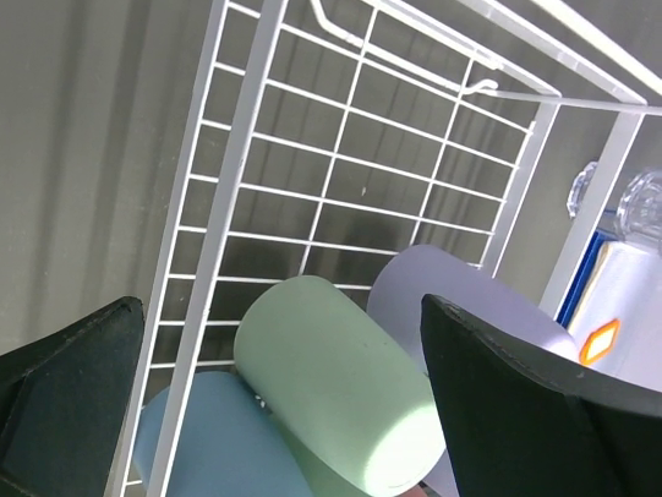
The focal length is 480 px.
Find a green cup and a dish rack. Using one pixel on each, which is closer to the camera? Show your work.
Green cup: pixel (334, 378), depth ≈ 21.8 cm
Dish rack: pixel (454, 116), depth ≈ 36.4 cm
Depths: 21.8 < 36.4
Answer: green cup
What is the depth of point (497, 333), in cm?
10.9
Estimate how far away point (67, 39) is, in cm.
22.4
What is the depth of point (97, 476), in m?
0.114
